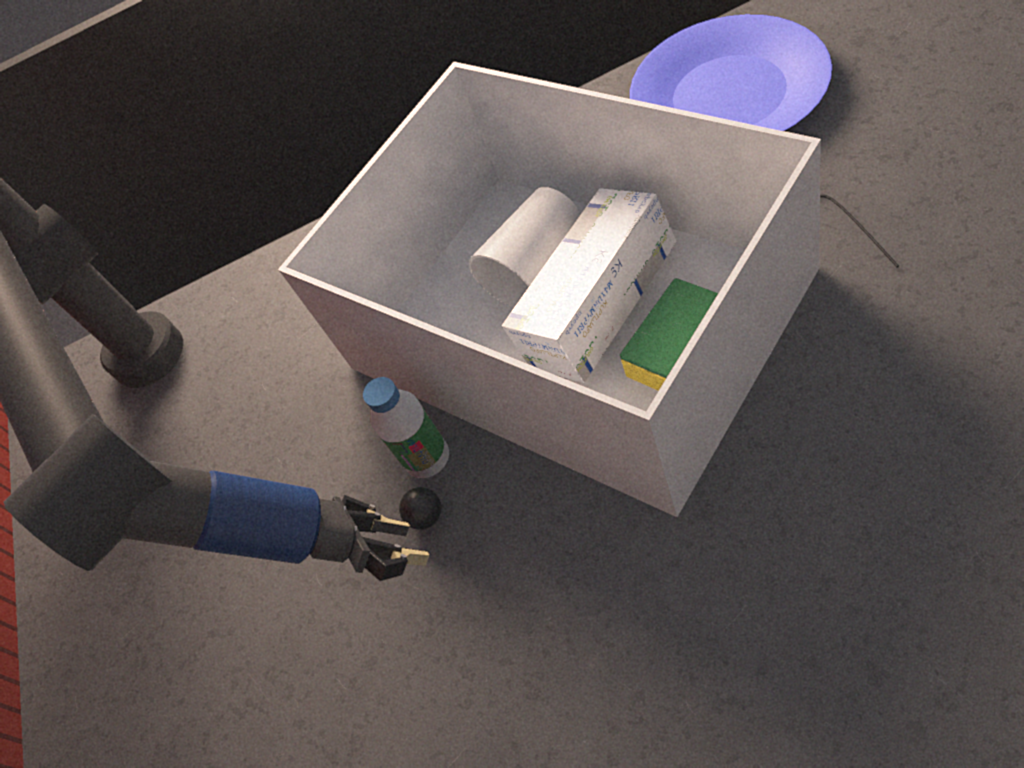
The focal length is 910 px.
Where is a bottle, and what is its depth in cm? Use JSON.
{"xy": [405, 428], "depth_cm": 82.2}
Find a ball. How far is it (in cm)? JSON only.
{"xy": [420, 508], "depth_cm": 83.2}
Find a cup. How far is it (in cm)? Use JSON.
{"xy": [523, 245], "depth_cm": 91.7}
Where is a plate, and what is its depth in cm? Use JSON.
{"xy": [738, 71], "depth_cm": 107.9}
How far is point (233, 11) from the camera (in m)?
1.28
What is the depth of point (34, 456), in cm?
59.8
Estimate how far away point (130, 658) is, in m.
0.87
